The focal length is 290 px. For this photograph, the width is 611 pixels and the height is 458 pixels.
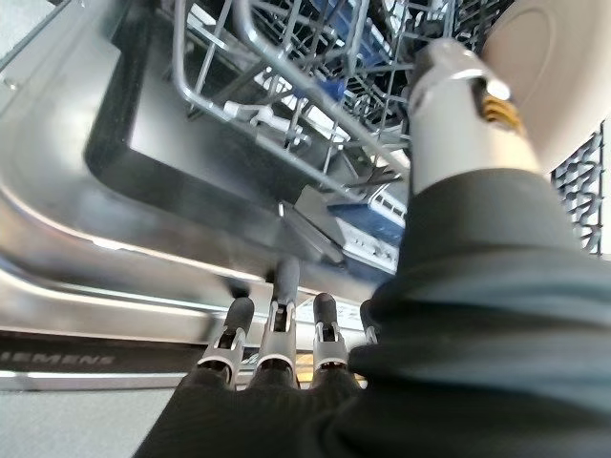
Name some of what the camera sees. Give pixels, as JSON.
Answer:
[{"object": "plate", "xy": [558, 86]}]

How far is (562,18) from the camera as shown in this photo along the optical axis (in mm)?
194

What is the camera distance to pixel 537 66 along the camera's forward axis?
0.677 ft

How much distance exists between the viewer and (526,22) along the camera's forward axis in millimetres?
223

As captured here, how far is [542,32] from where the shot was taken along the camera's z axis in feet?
0.679

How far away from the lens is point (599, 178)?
1.018ft
